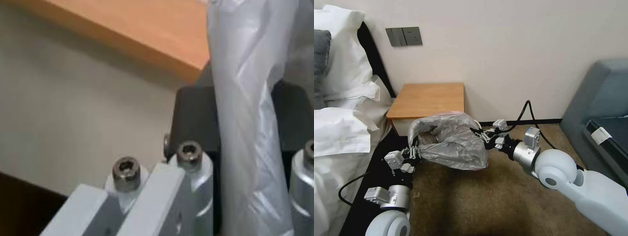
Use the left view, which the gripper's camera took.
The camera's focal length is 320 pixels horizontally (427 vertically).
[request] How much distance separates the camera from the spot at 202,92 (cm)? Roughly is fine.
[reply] 12 centimeters
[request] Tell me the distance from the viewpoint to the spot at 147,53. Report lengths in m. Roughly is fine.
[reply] 0.29 meters
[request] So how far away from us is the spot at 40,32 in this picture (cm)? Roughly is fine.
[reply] 31 centimeters
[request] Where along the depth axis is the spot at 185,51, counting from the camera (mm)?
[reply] 318 millimeters
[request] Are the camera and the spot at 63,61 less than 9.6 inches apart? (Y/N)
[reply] N
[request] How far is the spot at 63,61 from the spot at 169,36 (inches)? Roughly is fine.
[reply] 4 inches
